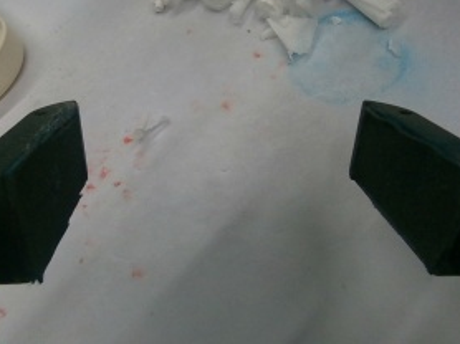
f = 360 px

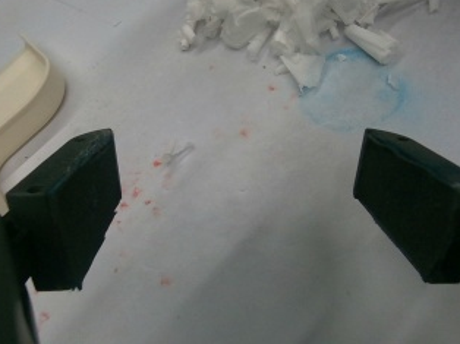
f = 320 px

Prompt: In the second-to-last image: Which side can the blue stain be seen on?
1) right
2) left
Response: 1) right

